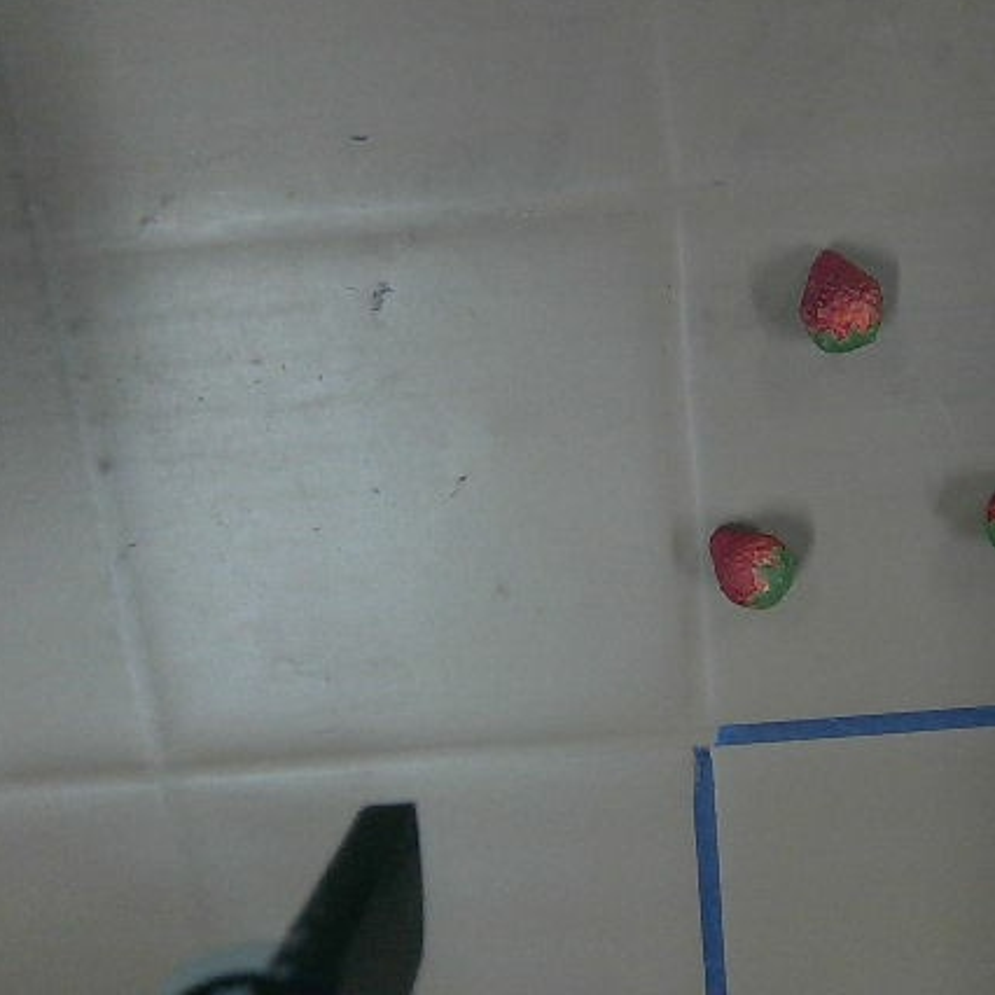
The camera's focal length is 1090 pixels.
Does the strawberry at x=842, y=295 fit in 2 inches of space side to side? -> Yes.
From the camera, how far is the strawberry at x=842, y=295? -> About 16.1 inches.
